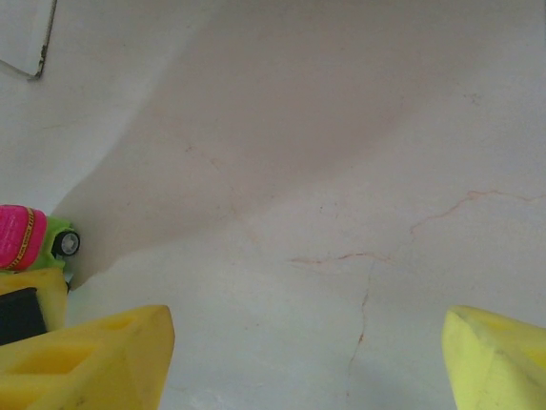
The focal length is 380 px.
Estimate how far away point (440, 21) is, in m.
0.17
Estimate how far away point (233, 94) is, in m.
0.19
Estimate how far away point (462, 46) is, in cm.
16.6
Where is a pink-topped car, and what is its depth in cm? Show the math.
Pixel: (36, 240)
Opposite edges: (40, 212), (40, 268)
Span in pixels = 268 − 212 = 56 px
Actual span ≈ 2.8 cm
Distance = focal length × actual span ÷ span in pixels = 380 × 2.8 ÷ 56 = 19.0 cm
